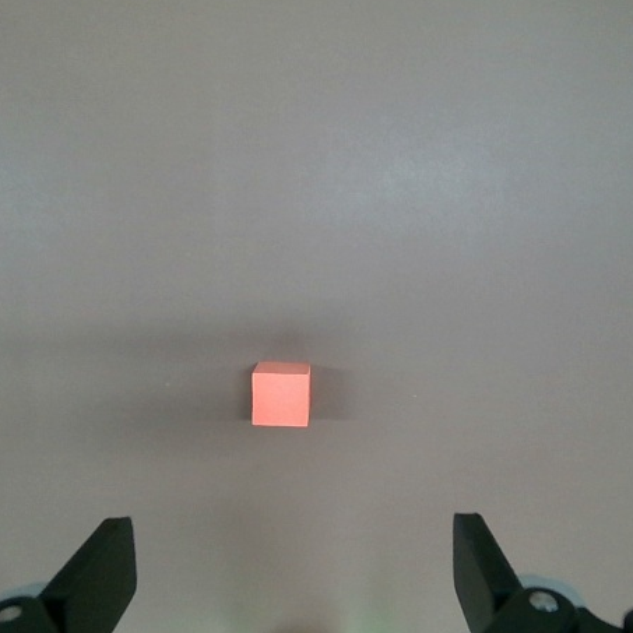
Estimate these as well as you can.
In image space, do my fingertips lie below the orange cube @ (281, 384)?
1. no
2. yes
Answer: 2.
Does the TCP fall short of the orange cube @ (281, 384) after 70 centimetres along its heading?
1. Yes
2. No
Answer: 2.
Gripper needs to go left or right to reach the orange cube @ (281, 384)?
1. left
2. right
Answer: 1.
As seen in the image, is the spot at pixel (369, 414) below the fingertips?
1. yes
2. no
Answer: 2.
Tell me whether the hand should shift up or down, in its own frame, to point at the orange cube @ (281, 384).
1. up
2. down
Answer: 2.
